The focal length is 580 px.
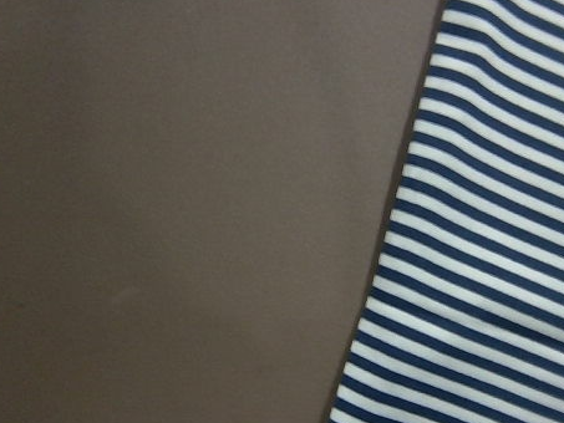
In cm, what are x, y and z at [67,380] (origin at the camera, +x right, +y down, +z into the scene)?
(-6.0, 4.7, 16.1)

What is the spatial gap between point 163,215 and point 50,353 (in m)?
0.050

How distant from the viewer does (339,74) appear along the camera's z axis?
0.539 feet

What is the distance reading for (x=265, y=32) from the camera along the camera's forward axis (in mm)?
164

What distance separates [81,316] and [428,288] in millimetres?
98

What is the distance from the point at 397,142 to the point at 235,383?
0.082 metres

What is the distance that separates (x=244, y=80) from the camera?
163mm

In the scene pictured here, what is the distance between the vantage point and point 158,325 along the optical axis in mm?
162

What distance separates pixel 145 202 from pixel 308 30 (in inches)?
2.62

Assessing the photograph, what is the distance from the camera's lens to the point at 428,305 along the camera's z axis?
0.164 m

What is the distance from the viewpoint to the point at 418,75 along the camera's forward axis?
6.50 inches

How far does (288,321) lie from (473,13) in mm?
102

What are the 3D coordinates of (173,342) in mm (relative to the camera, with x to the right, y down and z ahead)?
(-30, 37, 162)

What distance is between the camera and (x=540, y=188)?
16.6 cm

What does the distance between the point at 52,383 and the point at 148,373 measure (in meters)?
0.027

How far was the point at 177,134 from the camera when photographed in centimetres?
16.3

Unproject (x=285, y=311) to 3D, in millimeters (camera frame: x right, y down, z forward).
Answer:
(1, 28, 163)

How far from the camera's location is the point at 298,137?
0.164 metres
